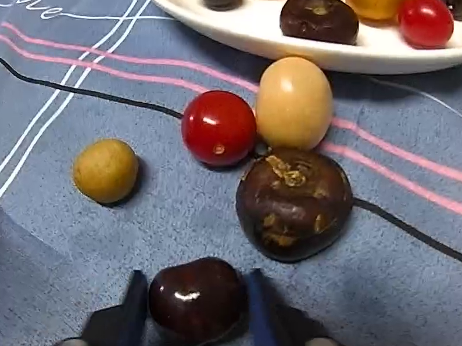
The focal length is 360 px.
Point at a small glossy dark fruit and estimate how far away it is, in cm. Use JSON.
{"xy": [197, 301], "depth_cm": 10.6}
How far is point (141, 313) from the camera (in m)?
0.103
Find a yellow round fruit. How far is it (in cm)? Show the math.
Location: (105, 170)
Edges: (84, 195), (131, 148)
Size in pixels = sqrt((131 - 84)**2 + (195 - 148)**2) = 66 px
Physical size ~ 2.8 cm
Depth = focal length * physical size / size in pixels = 360 * 2.8 / 66 = 15.3 cm
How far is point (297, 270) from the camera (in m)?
0.125
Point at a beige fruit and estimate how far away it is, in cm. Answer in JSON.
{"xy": [293, 103], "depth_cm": 12.8}
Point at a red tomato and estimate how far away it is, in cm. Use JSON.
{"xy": [217, 127], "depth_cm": 13.7}
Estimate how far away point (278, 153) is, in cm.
13.1
